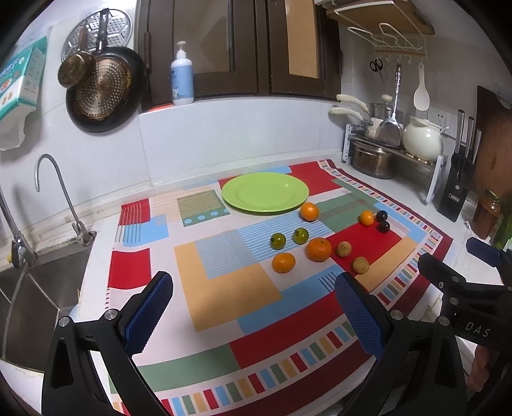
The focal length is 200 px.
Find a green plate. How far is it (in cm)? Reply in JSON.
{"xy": [243, 199], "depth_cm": 47.0}
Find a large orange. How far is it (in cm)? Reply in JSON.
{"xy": [318, 249], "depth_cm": 29.2}
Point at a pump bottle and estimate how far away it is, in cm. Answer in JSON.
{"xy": [181, 76], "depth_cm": 37.8}
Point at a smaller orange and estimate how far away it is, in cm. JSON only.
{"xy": [283, 262], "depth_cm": 27.9}
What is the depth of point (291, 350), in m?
0.19
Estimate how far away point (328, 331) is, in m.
0.20
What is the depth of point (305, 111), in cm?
57.1
